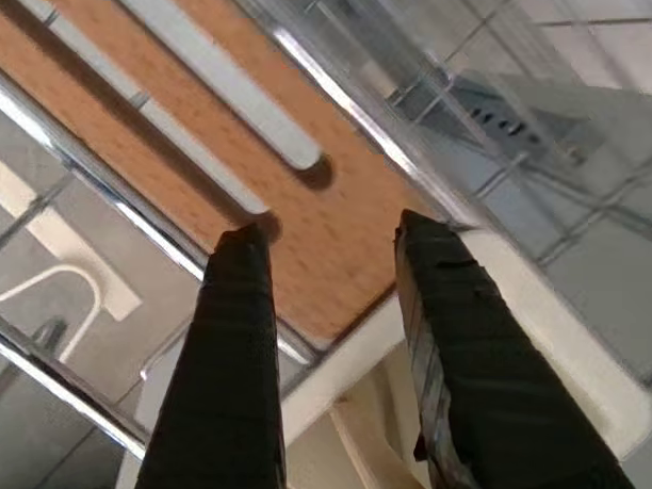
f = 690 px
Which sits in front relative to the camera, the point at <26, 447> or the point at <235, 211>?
The point at <235, 211>
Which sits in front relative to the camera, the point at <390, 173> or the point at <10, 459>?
The point at <390, 173>
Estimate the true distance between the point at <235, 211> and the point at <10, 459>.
79.5 cm
